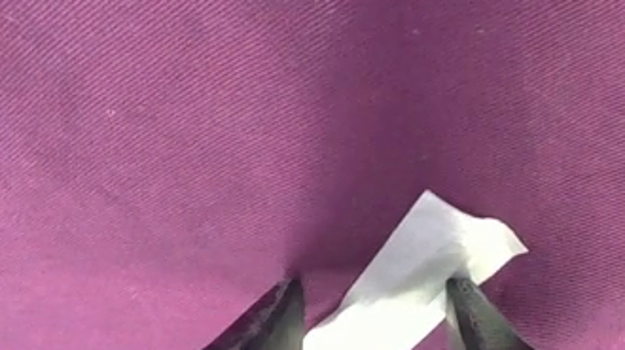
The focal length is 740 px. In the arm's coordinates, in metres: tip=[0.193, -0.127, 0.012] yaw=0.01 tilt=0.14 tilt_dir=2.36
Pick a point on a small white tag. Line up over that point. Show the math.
Small white tag: at (394, 303)
Going straight down, the gripper lands at: (376, 290)
Offset right in the image: about 0.004 m
Offset up in the image: about -0.001 m
Image right, in the arm's axes = (cos(yaw), sin(yaw)) = (cos(0.01), sin(0.01)) = (1.000, 0.010)
Image up, in the arm's axes = (-sin(yaw), cos(yaw)) = (-0.010, 1.000)
Move = offset right * image right + offset up * image up = 0.004 * (1.000, 0.010) + (-0.001) * (-0.010, 1.000) = (0.004, -0.001) m
Goal = tip + move = (0.193, -0.127) + (0.004, -0.001) = (0.197, -0.128) m
Distance to move = sqrt(0.004^2 + (-0.001)^2) = 0.004 m
Already lined up (within 0.02 m)? 0.004 < 0.02, so yes
